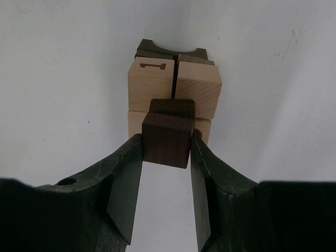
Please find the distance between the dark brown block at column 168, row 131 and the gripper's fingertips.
approximately 1.3 centimeters
